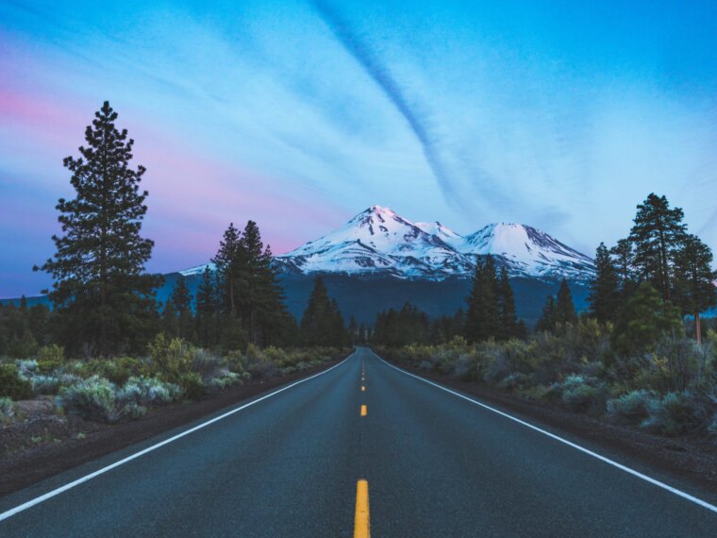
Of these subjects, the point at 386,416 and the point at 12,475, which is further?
the point at 386,416

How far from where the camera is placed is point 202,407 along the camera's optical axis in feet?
49.1

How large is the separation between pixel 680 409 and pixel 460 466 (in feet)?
20.9

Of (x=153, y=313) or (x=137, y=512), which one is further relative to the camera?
(x=153, y=313)

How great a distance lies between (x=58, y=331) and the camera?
105ft

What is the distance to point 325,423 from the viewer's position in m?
11.1

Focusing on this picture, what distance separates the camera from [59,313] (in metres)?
30.9

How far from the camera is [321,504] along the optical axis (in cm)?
531

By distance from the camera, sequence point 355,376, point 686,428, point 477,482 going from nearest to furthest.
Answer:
point 477,482 < point 686,428 < point 355,376

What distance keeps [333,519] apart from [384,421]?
6.69 m

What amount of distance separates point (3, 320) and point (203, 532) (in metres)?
95.2

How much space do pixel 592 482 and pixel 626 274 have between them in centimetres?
6015

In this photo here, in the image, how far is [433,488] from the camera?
19.3 ft

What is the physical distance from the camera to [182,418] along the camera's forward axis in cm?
1252

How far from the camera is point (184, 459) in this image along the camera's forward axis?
300 inches

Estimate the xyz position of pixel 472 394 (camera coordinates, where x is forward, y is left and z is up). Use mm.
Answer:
(19150, -4450, -4900)

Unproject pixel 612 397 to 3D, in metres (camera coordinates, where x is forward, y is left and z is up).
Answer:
(13.33, -6.97, -3.54)

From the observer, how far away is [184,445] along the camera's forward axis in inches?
347

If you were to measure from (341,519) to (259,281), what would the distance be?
5656 cm

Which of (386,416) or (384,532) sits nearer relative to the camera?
(384,532)

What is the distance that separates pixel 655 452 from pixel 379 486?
541 cm

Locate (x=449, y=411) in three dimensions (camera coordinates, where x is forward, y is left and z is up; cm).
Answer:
(1329, -247, -386)

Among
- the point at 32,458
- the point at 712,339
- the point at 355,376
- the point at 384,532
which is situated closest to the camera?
the point at 384,532
